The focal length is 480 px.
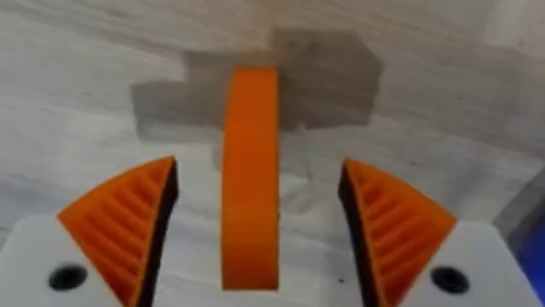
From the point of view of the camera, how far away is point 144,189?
182 millimetres

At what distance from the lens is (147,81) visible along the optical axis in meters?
0.220

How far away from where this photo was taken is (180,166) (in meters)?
0.253

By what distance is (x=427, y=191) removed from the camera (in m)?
0.261

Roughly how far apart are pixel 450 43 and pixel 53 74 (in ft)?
0.582

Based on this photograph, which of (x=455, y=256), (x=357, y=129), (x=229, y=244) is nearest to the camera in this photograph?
(x=455, y=256)

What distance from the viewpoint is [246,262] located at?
16.0 cm

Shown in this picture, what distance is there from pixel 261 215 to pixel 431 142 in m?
0.120

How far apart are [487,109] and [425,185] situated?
0.167ft

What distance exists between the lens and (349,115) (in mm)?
232

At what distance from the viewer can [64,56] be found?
0.695 ft

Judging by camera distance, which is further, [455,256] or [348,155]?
[348,155]

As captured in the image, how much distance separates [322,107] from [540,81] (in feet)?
0.318

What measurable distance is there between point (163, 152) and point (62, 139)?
0.169 ft

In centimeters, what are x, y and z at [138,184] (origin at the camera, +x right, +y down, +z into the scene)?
(-5.2, 1.2, 18.3)

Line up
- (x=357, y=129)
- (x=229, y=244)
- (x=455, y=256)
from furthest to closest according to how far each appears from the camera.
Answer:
(x=357, y=129)
(x=229, y=244)
(x=455, y=256)

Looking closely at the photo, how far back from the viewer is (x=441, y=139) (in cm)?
24.2

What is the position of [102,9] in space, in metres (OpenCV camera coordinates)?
(-0.072, -0.061, 0.199)

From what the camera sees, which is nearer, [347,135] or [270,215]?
[270,215]

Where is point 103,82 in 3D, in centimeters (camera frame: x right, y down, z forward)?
(-7.9, -3.3, 22.0)

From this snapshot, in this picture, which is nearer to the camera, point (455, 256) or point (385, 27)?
point (455, 256)

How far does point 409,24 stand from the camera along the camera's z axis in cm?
20.5

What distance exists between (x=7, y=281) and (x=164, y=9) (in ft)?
0.393
